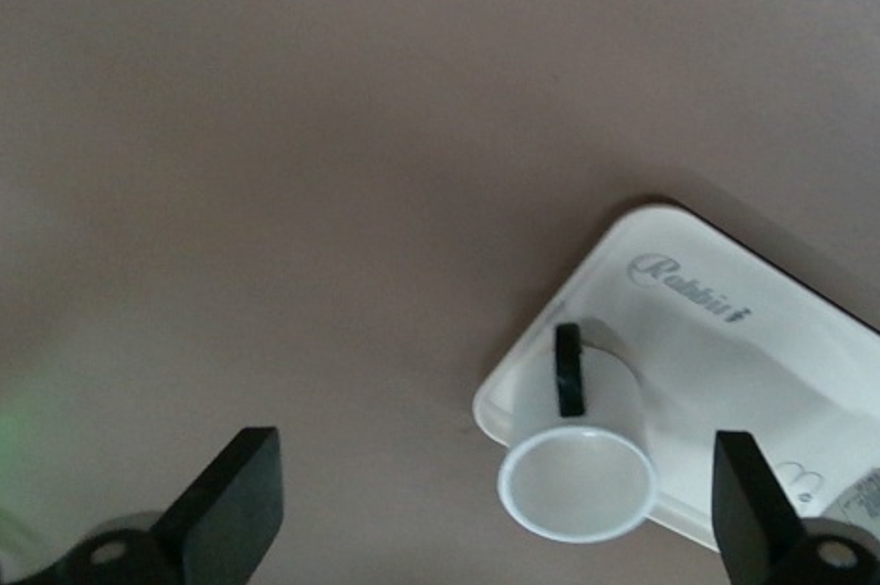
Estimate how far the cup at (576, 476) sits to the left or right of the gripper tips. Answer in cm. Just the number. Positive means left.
-3.3
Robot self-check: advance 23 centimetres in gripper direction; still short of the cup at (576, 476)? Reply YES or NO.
YES
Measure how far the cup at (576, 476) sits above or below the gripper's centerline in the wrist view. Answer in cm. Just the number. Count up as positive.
-15.3
